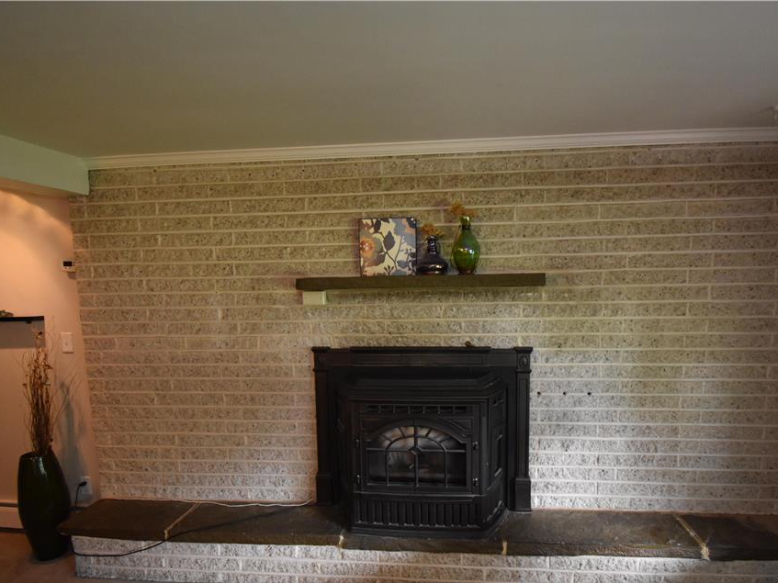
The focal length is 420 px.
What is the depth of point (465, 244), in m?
1.938
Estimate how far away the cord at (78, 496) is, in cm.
255.0
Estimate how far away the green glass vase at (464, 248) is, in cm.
200.5
